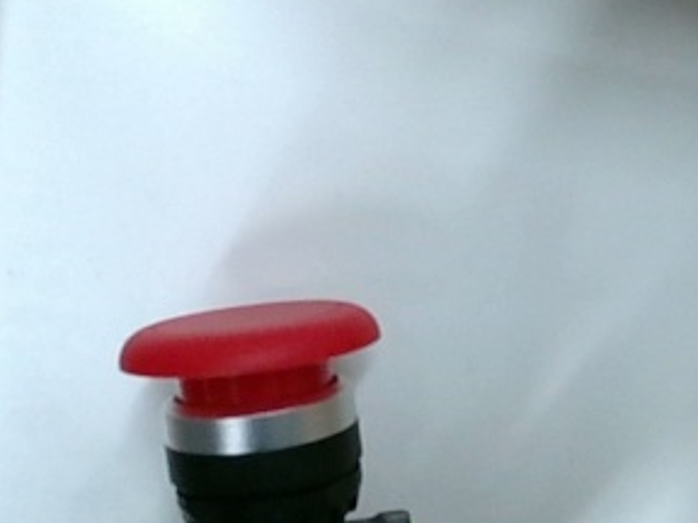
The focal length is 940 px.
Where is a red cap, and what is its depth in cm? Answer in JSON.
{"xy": [245, 359], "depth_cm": 13.4}
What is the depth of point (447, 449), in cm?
16.7
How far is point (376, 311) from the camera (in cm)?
16.4
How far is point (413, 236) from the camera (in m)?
0.162
